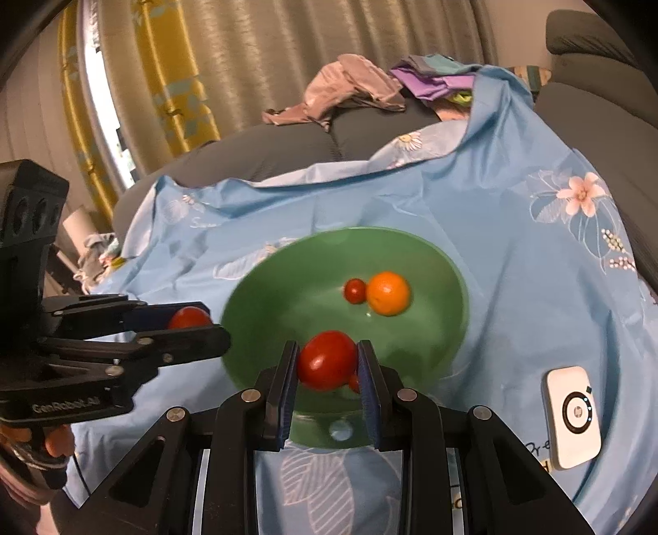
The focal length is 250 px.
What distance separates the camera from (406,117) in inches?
19.72

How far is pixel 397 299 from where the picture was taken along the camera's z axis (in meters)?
0.242

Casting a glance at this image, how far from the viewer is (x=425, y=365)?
0.668 feet

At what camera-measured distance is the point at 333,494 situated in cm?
14.0

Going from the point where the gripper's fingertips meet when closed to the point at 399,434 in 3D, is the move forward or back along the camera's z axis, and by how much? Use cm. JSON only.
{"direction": "back", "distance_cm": 6.4}

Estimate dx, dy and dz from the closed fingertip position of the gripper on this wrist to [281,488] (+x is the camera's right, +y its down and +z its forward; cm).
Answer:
(-3.7, 12.6, 1.9)

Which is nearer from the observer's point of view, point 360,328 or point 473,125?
point 360,328

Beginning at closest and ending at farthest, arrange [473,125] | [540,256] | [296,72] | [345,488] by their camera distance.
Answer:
[345,488] < [540,256] < [473,125] < [296,72]

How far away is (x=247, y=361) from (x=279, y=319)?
0.243 ft

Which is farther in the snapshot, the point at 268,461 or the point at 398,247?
the point at 398,247

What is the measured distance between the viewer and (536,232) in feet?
1.031

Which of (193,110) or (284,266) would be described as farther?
(193,110)

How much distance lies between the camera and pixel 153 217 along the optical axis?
587mm

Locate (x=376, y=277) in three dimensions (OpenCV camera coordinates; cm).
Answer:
(5.1, -0.5, 25.6)

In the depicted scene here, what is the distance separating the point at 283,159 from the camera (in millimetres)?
558

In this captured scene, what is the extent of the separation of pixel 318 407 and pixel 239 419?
14.3 centimetres

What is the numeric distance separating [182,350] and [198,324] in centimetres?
2.3

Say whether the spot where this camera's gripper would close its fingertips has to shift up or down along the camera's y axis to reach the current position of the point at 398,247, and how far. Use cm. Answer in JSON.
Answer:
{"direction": "up", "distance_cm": 7.2}

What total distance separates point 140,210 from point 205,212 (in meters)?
0.222

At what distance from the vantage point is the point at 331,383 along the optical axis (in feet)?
0.337

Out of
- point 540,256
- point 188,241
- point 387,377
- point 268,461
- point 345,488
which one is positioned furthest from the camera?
point 188,241

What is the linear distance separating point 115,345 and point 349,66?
678mm

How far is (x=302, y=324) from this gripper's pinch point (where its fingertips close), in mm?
152

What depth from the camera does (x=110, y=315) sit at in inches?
4.50

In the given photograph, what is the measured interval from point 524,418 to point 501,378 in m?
0.046

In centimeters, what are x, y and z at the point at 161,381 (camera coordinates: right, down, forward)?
(-21.5, 12.9, 26.0)

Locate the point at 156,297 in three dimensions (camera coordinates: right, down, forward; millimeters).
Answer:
(-303, 27, 374)
